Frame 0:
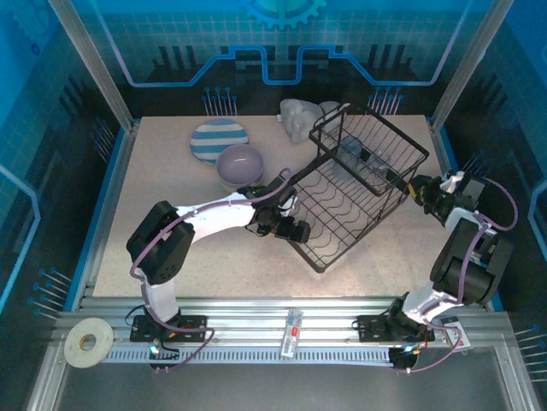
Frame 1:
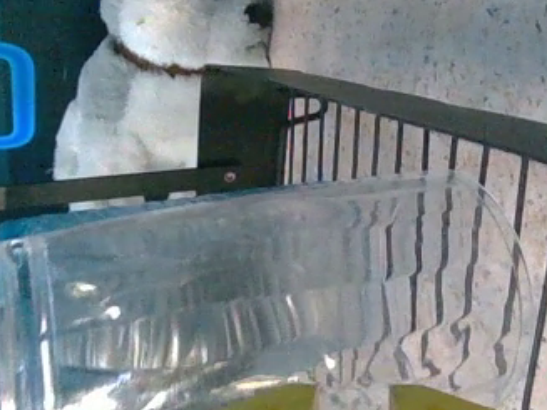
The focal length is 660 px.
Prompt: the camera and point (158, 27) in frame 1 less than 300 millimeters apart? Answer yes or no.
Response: No

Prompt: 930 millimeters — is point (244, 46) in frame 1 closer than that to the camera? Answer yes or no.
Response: Yes

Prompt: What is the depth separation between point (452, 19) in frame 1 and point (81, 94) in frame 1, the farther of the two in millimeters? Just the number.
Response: 226

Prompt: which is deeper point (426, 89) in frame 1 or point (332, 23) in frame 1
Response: point (332, 23) in frame 1

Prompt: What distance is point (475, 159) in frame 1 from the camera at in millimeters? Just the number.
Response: 242

